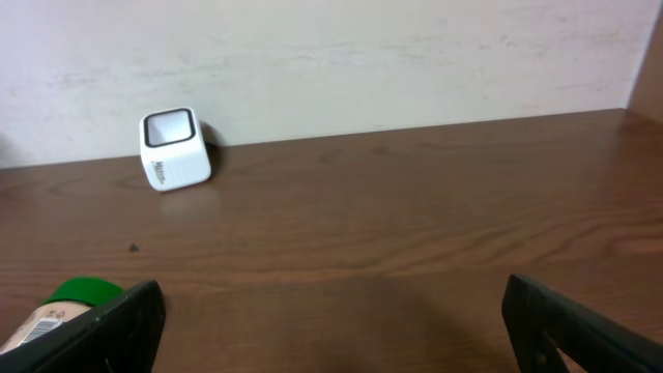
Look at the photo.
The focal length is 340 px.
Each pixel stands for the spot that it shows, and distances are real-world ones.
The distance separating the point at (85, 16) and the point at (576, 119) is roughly 79.9 centimetres.
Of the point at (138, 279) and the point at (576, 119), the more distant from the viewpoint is the point at (576, 119).
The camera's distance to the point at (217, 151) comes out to 59.3 centimetres.
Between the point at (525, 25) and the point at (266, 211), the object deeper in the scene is the point at (525, 25).
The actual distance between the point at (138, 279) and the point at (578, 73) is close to 70.8 centimetres.
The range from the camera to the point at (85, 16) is 49.8 centimetres.
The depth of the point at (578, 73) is 55.6 centimetres.
